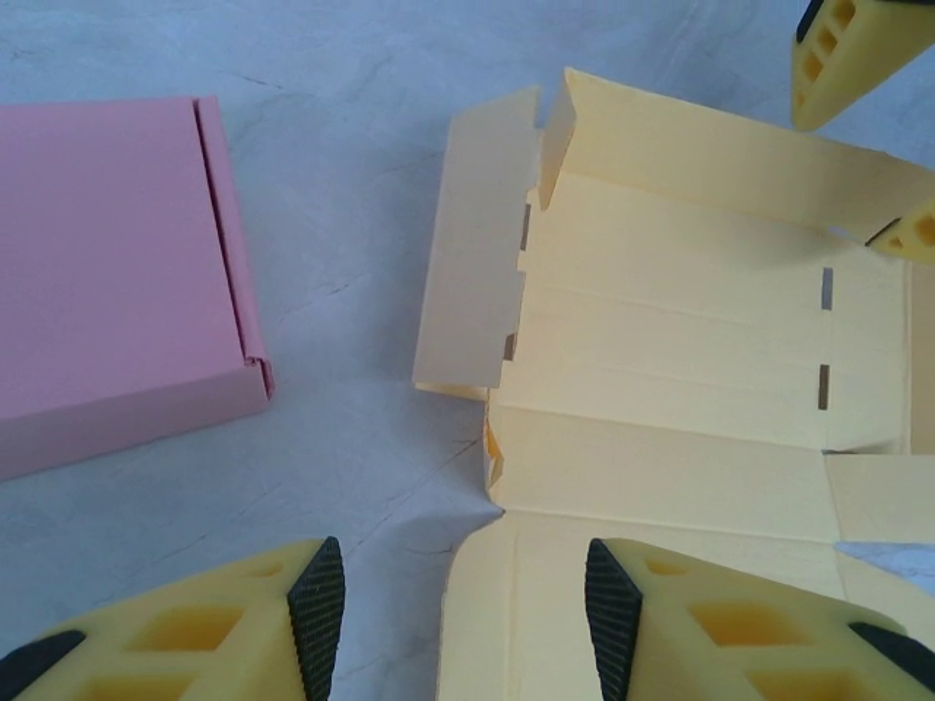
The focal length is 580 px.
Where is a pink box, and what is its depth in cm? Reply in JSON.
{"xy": [132, 343], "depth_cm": 15.9}
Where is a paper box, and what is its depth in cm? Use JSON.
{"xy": [696, 365], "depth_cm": 24.9}
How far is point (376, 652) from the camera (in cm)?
18.0
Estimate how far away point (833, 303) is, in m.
0.26
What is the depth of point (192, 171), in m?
0.18
